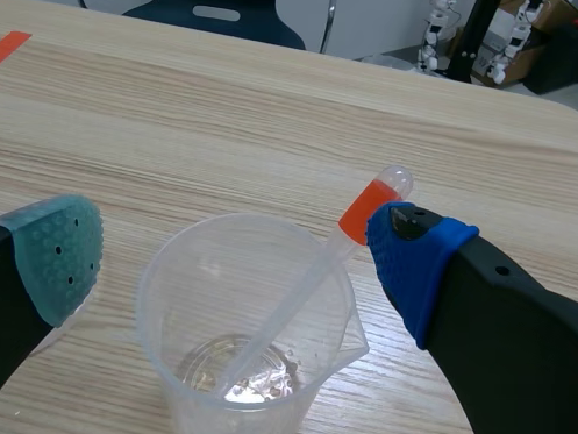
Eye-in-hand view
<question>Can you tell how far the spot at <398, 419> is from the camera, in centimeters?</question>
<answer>23.1cm</answer>
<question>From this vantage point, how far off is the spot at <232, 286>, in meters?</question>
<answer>0.219m</answer>
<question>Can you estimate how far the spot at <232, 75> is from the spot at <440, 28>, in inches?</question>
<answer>54.0in</answer>
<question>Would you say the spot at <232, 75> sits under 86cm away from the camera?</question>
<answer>Yes</answer>
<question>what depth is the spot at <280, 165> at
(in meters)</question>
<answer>0.336m</answer>
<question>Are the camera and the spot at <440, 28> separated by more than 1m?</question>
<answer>Yes</answer>
